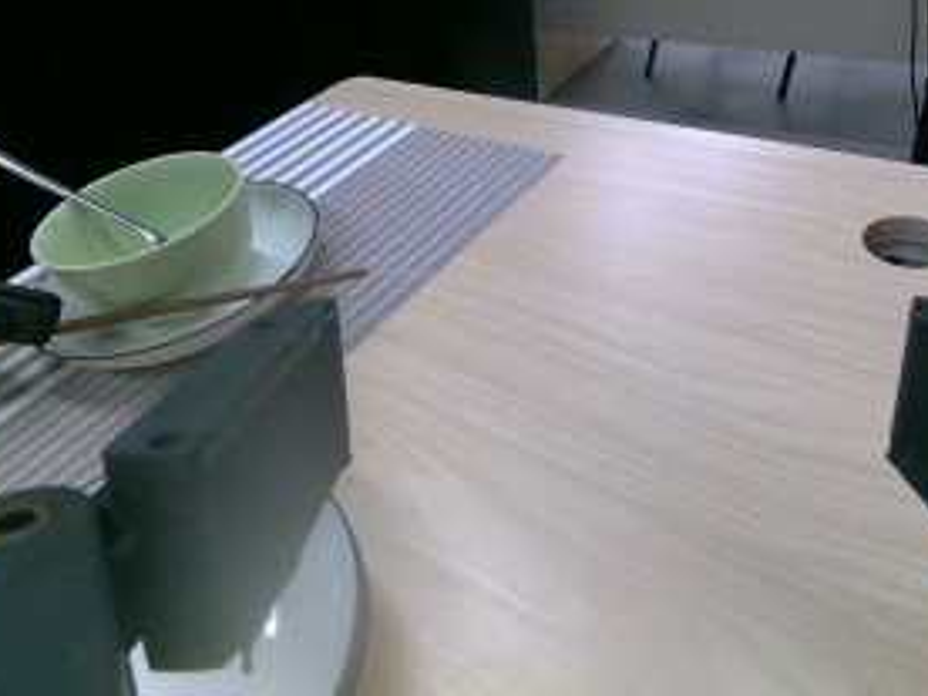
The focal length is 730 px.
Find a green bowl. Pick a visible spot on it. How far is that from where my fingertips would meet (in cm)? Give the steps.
Where the fingertips would meet: at (614, 332), depth: about 11.2 cm
Green bowl: at (179, 193), depth: about 48.2 cm
Ahead = object depth - fingertip depth = 48.2 - 11.2 = 37.0 cm
Right of the fingertips: about -25.8 cm
Down from the fingertips: about -7.0 cm
Straight-line distance = sqrt(ahead^2 + right^2 + down^2) = sqrt(37.0^2 + (-25.8)^2 + (-7.0)^2) = 45.6 cm
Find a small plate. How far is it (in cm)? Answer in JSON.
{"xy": [156, 341], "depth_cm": 42.9}
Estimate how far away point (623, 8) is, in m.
1.763
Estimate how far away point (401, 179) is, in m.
0.557
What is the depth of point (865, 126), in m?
1.792
